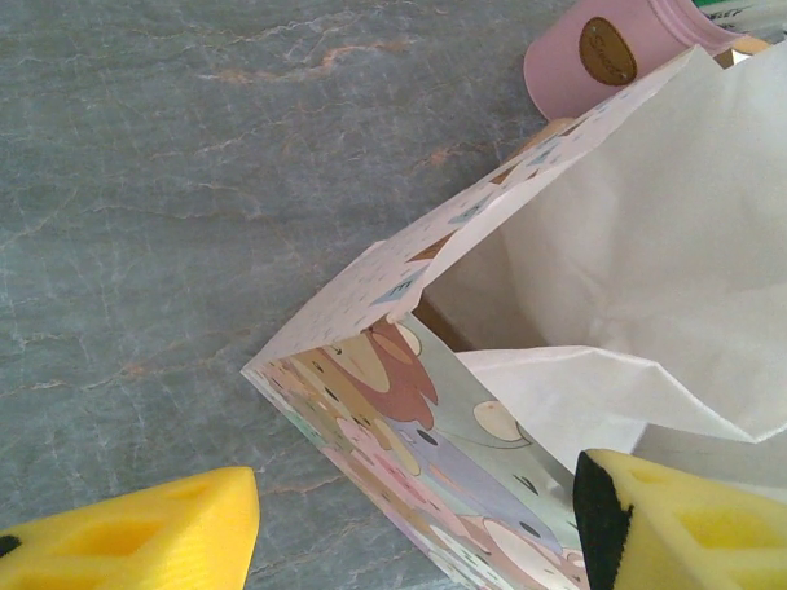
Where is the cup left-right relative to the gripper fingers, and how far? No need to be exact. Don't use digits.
Right by sixteen centimetres
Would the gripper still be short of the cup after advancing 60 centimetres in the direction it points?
No
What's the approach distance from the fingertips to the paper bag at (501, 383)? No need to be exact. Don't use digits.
One centimetre
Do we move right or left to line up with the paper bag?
Right
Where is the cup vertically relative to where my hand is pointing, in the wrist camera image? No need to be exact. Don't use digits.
Up by nine centimetres
